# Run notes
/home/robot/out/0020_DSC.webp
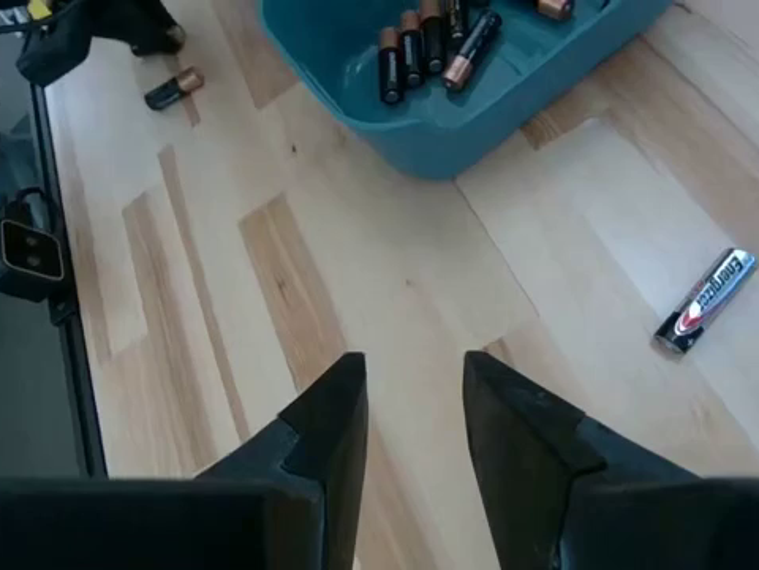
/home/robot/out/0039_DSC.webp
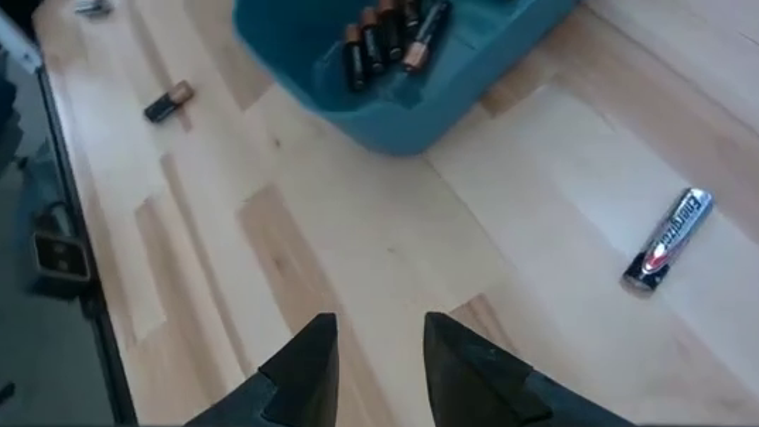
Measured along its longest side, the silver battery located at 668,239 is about 5.3 centimetres.
